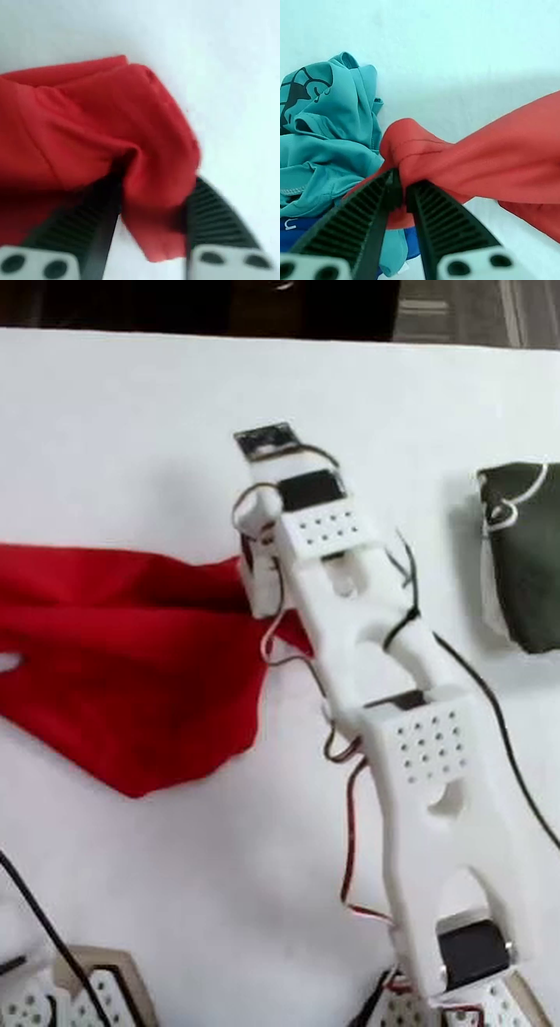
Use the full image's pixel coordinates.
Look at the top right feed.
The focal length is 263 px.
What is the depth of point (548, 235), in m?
0.23
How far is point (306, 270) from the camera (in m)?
0.07
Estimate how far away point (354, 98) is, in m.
0.25
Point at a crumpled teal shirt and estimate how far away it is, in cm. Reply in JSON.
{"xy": [317, 140], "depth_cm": 22.9}
